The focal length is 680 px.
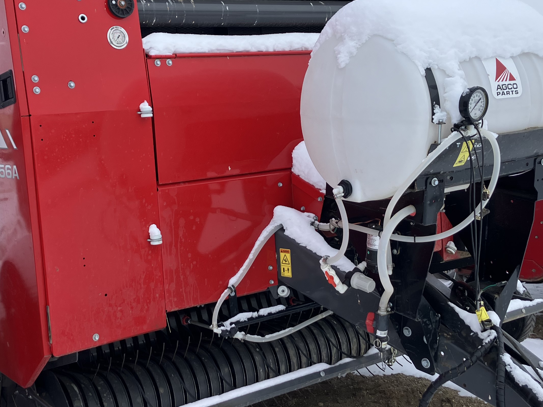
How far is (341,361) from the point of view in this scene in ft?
9.54

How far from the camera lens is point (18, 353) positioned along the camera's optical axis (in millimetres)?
2337

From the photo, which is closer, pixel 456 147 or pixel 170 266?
pixel 456 147

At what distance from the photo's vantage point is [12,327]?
2.35 m

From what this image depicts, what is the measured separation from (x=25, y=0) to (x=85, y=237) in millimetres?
774

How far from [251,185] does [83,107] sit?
2.27 feet

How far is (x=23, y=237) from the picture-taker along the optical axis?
2185mm

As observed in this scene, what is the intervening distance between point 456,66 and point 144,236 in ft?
3.79

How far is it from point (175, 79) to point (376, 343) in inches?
52.6

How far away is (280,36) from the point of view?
2628 mm

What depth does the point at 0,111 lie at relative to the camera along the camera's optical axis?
7.19 ft

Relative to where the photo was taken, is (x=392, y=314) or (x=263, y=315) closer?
(x=392, y=314)

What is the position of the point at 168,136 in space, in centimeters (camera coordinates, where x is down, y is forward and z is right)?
(-23, 233, -36)

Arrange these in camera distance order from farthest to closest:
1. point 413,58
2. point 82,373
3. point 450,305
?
1. point 82,373
2. point 450,305
3. point 413,58

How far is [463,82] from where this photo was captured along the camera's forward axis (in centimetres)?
183

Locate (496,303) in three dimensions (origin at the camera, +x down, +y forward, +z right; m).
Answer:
(0.33, 2.29, 0.74)

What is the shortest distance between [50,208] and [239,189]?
692 mm

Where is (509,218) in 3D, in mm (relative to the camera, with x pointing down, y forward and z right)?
(48, 2281, 780)

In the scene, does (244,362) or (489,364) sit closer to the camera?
(489,364)

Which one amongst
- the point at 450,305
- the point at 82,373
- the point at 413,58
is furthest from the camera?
the point at 82,373

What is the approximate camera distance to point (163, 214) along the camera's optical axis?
2349mm

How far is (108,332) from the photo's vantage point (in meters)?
2.29

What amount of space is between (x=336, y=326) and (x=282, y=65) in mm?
1219
